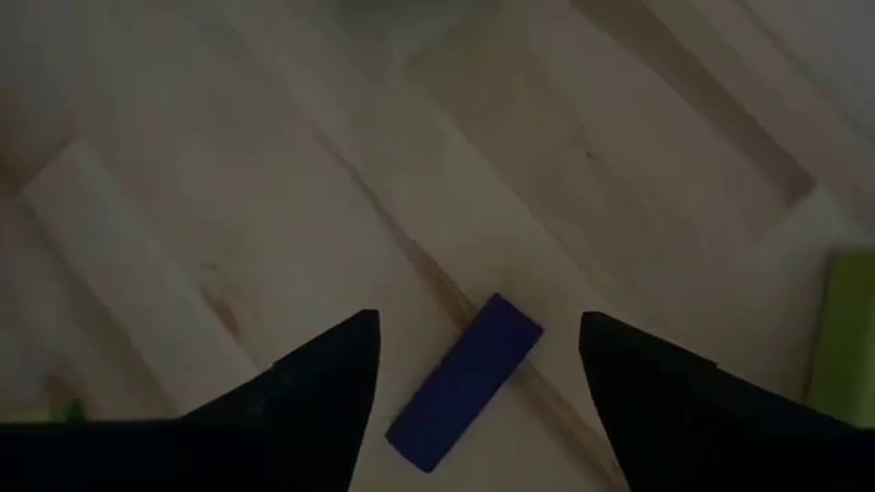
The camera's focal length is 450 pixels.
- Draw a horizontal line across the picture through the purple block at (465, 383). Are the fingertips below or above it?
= above
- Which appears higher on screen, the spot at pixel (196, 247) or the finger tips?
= the spot at pixel (196, 247)
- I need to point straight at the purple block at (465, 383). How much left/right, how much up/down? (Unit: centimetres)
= 0 left and 6 down
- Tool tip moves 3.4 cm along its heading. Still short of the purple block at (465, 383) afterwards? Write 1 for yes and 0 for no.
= 1
